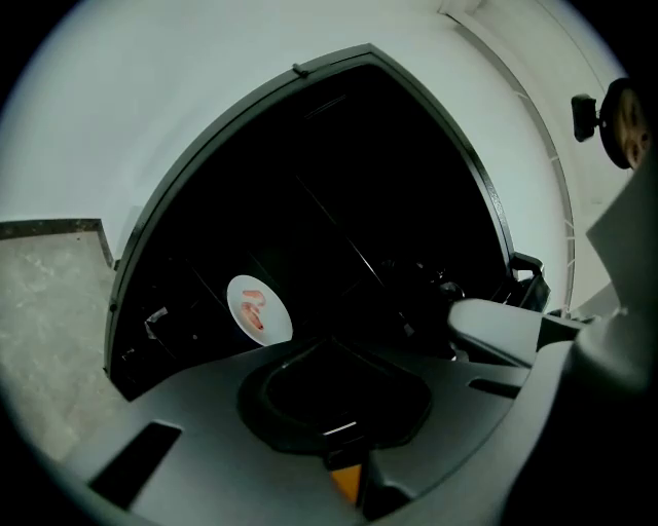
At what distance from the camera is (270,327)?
257mm

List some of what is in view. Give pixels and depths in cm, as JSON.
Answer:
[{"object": "plate", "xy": [259, 309], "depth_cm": 26.0}]

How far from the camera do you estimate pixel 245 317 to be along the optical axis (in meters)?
0.218

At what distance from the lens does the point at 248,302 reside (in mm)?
246
